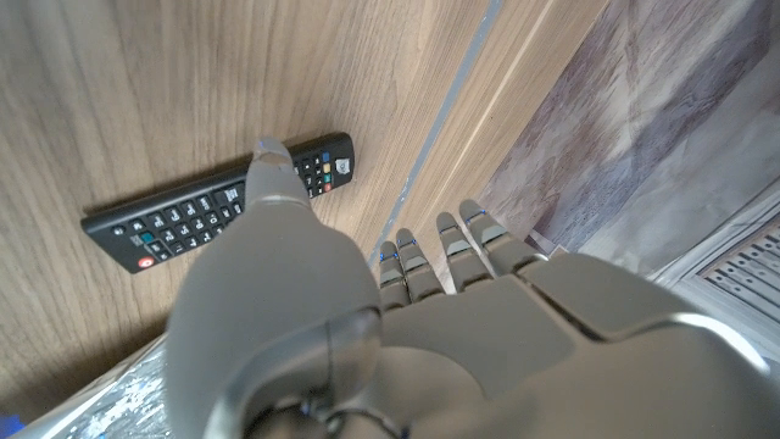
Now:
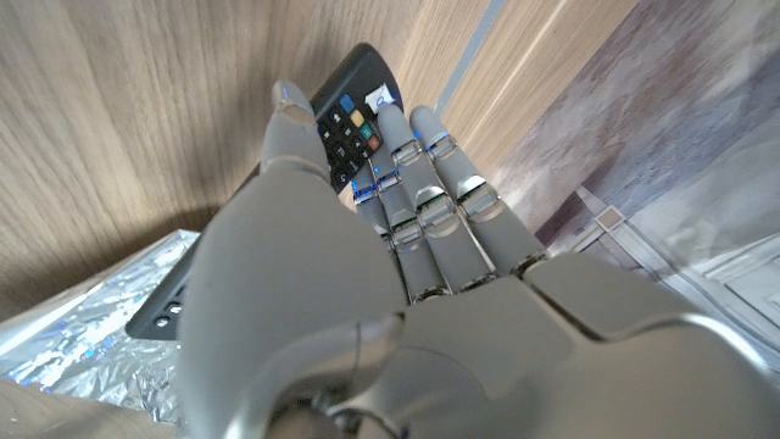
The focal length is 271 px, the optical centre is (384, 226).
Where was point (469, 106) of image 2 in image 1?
[434, 176]
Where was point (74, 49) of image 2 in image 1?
[146, 184]
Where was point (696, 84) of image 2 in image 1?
[600, 149]
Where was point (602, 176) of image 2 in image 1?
[548, 221]
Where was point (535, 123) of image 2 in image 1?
[489, 180]
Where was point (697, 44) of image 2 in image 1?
[594, 121]
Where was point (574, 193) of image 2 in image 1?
[529, 236]
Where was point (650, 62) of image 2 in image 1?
[565, 133]
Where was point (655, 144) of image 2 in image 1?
[581, 194]
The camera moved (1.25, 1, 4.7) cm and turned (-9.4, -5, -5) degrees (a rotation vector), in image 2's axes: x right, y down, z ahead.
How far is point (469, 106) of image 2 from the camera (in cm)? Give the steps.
Match in image 1: (434, 176)
Lens distortion: small, but non-square pixels can throw off triangulation
Estimated depth ≈ 32.0 cm
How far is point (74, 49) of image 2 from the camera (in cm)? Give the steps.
Match in image 1: (146, 184)
Lens distortion: small, but non-square pixels can throw off triangulation
Estimated depth ≈ 12.0 cm
